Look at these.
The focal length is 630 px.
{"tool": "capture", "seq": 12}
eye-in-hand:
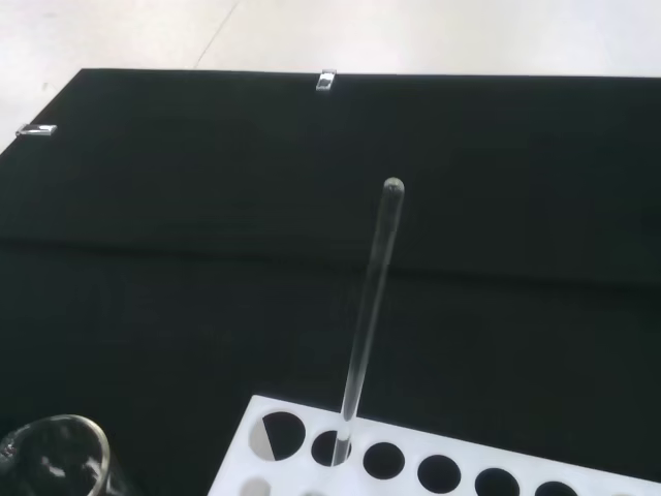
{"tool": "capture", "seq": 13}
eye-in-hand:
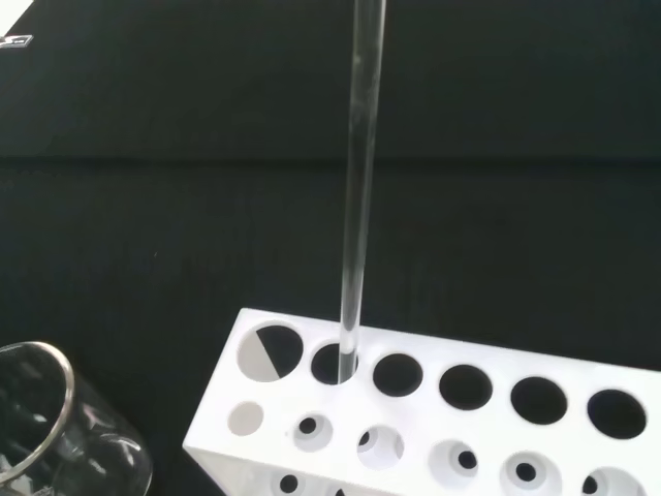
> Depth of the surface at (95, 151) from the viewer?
0.539 m
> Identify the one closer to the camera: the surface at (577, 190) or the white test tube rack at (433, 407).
the white test tube rack at (433, 407)
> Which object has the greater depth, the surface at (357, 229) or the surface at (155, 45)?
the surface at (155, 45)
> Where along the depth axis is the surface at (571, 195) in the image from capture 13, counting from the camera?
0.424 m
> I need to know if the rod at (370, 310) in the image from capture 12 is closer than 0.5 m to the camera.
yes
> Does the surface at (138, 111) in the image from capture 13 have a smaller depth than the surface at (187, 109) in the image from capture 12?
yes
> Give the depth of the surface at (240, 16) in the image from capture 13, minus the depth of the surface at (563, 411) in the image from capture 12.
0.210 m
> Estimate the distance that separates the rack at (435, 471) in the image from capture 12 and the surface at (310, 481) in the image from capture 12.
0.063 m
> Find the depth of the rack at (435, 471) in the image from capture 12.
0.320 m
